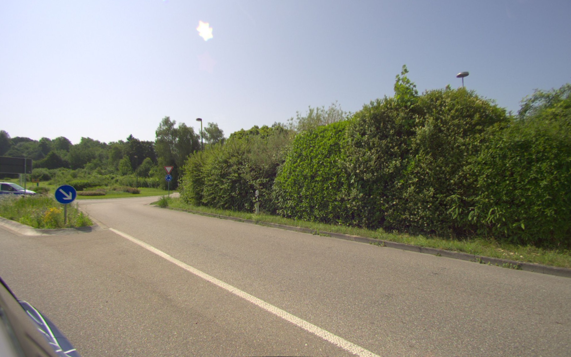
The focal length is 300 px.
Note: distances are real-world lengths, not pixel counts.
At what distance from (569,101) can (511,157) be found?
239cm

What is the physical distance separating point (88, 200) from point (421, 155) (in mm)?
38576

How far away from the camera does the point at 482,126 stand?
6.51 m

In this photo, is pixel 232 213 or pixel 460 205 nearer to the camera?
pixel 460 205

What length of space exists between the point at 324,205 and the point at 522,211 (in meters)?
4.96

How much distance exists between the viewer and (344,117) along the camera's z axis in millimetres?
9937

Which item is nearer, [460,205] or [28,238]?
[460,205]

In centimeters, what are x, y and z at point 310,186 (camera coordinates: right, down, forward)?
(100, 29, 1006)

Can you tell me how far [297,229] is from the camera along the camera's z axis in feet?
31.3

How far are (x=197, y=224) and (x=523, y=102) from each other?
37.3ft

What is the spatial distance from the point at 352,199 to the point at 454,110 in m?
3.32

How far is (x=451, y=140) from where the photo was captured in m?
6.85

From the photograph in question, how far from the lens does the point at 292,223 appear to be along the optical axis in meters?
10.7

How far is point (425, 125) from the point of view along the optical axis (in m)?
7.43

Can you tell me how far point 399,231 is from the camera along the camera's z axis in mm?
7685

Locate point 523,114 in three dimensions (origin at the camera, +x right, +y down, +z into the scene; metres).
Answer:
(5.44, -1.37, 6.65)

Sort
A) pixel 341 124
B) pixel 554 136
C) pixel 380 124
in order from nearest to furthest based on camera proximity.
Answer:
1. pixel 554 136
2. pixel 380 124
3. pixel 341 124

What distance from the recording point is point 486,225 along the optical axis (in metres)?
6.26

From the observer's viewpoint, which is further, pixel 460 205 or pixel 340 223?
pixel 340 223

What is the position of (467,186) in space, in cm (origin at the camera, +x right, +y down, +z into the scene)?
(422, 21, 670)

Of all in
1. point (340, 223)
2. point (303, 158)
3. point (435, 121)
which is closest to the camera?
point (435, 121)

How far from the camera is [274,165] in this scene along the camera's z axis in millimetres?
12793

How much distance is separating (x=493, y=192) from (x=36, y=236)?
11.6 metres
